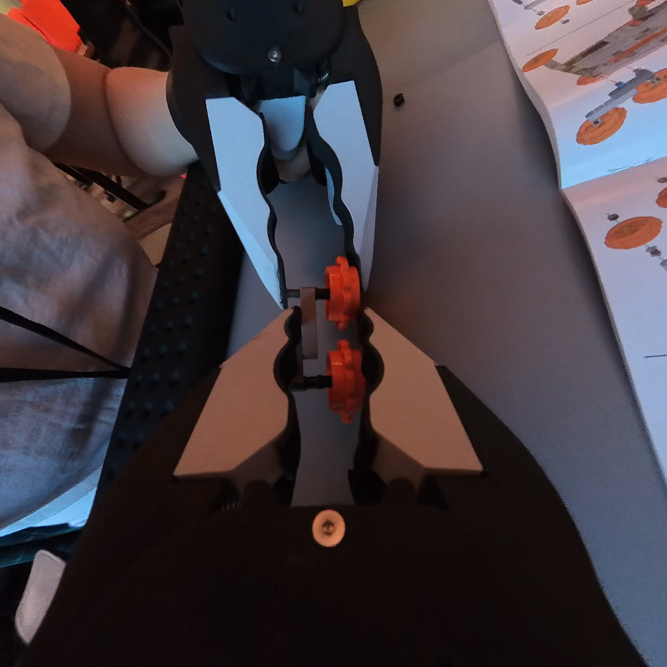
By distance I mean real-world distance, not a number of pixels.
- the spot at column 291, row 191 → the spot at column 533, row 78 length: 0.168 meters
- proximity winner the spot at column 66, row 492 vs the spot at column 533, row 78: the spot at column 533, row 78
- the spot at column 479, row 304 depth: 0.135 meters
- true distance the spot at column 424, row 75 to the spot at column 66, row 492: 0.465 meters
